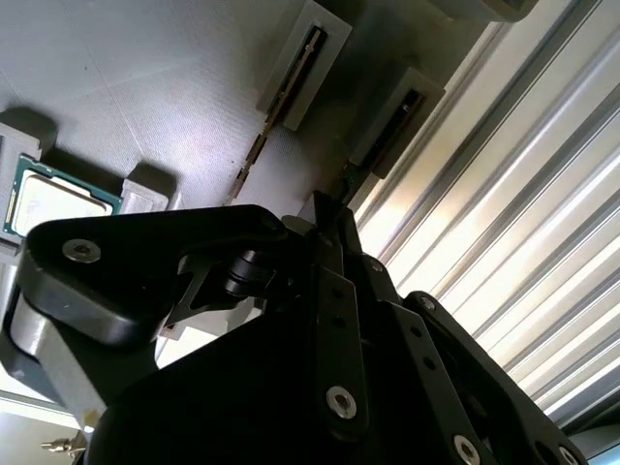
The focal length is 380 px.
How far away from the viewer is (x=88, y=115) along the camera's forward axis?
140 mm

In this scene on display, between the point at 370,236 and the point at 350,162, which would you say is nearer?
the point at 350,162

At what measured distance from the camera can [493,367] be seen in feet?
0.31

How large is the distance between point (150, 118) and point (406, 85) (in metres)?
0.09

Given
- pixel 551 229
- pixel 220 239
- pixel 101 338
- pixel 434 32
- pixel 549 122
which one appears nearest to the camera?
pixel 101 338

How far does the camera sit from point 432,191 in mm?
171

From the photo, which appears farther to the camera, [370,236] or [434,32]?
[370,236]

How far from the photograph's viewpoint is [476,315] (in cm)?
21.2

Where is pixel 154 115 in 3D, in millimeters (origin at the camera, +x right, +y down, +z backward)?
(-57, -43, -141)

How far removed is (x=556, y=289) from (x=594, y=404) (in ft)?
0.40

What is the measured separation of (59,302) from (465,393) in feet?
0.29

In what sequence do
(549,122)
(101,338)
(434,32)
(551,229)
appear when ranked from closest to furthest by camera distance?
(101,338) → (434,32) → (549,122) → (551,229)

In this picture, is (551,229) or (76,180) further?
(551,229)

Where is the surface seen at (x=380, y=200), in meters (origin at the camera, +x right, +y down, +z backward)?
(0.032, -0.014, -0.171)

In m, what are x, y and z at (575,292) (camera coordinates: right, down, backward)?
(0.145, 0.033, -0.206)

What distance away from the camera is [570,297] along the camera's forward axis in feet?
0.68

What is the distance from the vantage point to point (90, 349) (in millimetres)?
69

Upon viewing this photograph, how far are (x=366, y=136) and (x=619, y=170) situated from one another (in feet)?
0.41

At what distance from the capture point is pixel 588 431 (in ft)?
0.85

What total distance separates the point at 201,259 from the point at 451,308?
158mm

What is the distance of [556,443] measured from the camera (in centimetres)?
7.5

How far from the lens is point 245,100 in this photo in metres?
0.14

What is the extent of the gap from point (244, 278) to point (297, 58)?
2.71 inches
